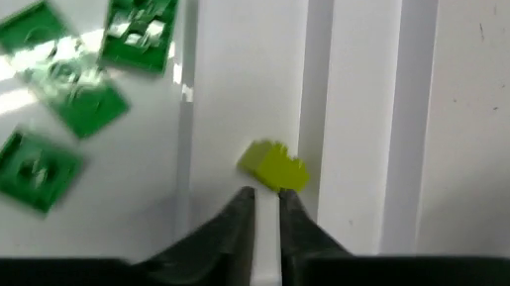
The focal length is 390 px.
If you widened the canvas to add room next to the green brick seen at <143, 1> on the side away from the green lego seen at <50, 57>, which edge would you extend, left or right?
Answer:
right
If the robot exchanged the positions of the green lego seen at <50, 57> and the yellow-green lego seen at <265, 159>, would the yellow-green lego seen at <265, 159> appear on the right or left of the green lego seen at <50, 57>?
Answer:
left
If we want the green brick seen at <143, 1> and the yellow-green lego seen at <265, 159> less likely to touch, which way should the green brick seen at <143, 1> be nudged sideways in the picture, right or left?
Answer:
left
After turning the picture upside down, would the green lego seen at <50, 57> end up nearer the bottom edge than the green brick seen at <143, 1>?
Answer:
no
